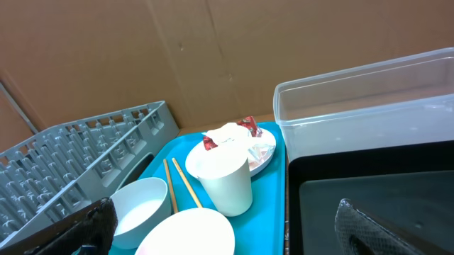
Operator: To get to the bowl at <194, 232>, what vertical direction in the photo does the cup need to move in?
Robot: Down
Operator: Is a 11 cm forward movement of the gripper going to overshoot the cup with the fingertips? Reply YES or NO.
Robot: NO
Operator: As seen in the frame, on which horizontal side of the bowl at <194, 232> are the fingertips?
Robot: Right
